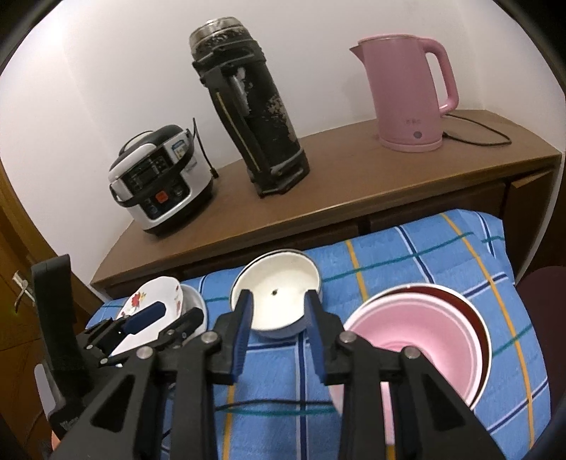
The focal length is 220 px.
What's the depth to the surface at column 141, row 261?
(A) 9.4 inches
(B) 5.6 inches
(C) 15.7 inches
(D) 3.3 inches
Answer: C
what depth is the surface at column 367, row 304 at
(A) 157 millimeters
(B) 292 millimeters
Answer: A
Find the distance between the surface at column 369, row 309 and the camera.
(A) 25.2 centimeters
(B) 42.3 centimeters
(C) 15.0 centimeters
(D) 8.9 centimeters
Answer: C
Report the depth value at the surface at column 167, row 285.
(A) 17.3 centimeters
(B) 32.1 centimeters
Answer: B
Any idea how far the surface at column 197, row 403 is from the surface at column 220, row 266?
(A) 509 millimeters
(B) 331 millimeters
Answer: B
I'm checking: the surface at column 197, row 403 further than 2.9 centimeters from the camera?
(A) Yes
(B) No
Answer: A
